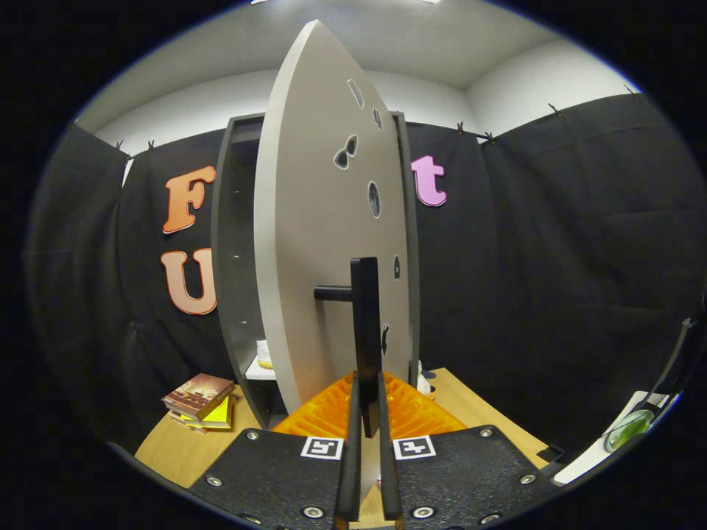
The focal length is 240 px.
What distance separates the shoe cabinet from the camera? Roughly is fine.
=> 17 in
